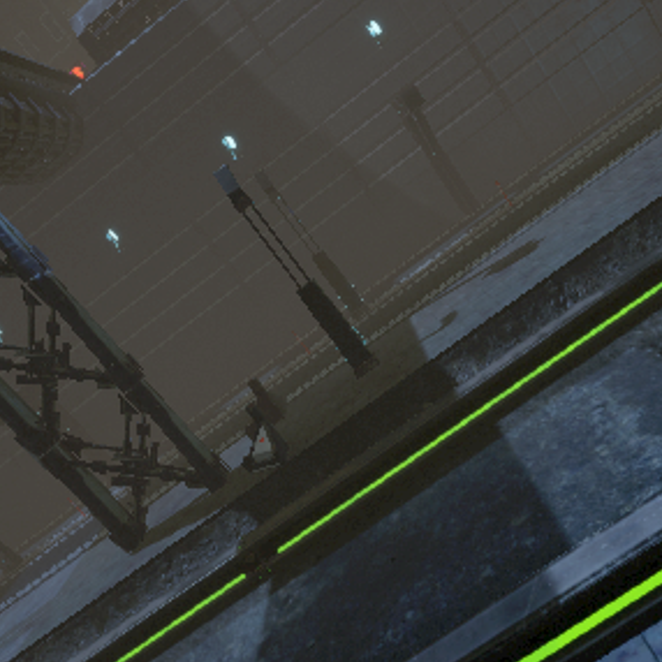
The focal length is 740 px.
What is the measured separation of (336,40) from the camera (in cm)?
2795

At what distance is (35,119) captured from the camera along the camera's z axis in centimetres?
2383

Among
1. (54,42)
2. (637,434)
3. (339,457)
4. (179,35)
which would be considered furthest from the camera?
(54,42)

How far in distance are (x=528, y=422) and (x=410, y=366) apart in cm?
385

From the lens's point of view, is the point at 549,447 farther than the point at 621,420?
Yes

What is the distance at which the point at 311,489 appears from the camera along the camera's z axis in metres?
14.1

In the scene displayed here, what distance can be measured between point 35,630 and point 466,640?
1369cm

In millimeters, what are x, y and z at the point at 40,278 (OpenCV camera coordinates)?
(-6011, -983, 16335)

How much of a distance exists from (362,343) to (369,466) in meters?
4.48

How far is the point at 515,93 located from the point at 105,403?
783 inches

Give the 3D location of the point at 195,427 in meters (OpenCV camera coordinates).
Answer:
(-4.95, 3.73, 28.01)

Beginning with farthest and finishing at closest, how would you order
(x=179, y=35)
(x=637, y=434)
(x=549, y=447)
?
1. (x=179, y=35)
2. (x=549, y=447)
3. (x=637, y=434)

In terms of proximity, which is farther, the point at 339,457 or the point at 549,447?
the point at 339,457

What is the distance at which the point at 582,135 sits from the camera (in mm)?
27201

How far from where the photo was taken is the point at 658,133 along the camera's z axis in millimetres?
19157

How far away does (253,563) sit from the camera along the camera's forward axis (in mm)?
14021

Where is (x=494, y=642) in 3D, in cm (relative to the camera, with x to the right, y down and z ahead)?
(156, 297, 665)

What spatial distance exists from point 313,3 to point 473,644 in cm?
2536

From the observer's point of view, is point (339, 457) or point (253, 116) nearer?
point (339, 457)

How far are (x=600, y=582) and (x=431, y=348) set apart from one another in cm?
941

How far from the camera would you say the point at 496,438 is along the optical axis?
40.6 ft

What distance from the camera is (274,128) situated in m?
28.6

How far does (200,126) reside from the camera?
2844 cm
